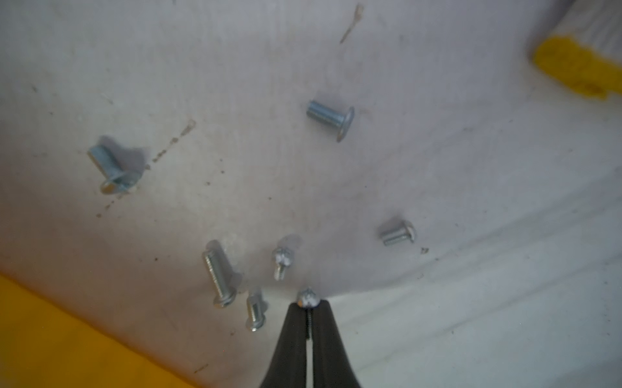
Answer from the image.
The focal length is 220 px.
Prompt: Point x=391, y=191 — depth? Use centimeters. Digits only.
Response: 9.3

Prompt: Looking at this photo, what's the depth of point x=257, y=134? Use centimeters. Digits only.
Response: 8.3

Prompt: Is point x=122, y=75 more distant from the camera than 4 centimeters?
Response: yes

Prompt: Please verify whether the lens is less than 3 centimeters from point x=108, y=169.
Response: no

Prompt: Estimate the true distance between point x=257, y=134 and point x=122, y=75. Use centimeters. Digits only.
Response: 4.8

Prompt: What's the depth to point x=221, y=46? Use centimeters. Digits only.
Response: 7.3

